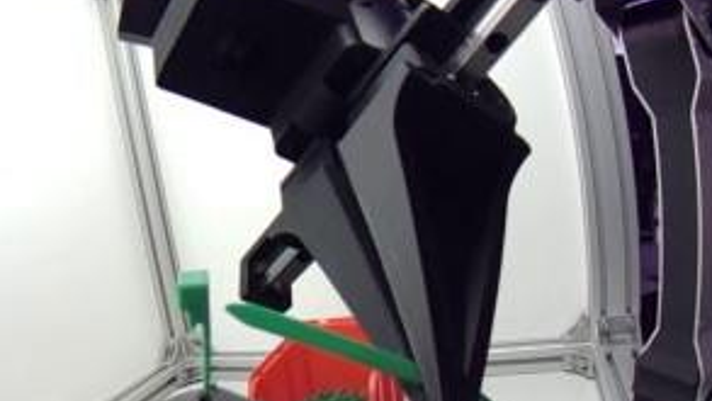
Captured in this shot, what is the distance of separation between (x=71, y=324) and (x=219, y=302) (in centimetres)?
27.5

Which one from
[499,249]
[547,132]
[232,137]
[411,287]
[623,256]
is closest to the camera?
[411,287]

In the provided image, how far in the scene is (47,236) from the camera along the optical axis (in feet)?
2.282

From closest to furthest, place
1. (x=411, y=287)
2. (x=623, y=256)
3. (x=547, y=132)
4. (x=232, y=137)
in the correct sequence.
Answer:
1. (x=411, y=287)
2. (x=623, y=256)
3. (x=547, y=132)
4. (x=232, y=137)

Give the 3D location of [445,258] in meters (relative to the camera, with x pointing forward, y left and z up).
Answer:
(0.136, -0.023, -0.014)

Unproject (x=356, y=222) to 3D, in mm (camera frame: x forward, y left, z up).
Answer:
(142, 0, -6)

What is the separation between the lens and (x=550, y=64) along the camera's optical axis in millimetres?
741

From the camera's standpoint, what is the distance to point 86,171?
0.799m

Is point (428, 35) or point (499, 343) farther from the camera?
point (499, 343)

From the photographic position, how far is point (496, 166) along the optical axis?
0.155 m

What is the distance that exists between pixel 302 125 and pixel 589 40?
65.7 centimetres

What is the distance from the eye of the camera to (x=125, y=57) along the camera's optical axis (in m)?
0.877

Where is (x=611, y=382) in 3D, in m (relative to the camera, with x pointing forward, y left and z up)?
(0.603, -0.327, -0.206)

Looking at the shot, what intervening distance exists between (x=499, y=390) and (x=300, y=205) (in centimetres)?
66.3

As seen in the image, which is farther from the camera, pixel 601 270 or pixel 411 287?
pixel 601 270

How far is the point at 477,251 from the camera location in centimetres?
14.0

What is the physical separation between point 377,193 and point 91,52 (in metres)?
0.879

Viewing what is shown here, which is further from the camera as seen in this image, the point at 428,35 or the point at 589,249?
the point at 589,249

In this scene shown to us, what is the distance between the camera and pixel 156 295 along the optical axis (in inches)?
36.14

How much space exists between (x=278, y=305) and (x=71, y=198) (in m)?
0.678

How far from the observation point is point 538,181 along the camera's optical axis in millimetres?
768

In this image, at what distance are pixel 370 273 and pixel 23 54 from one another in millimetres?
779

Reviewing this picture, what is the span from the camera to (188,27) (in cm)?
14.7
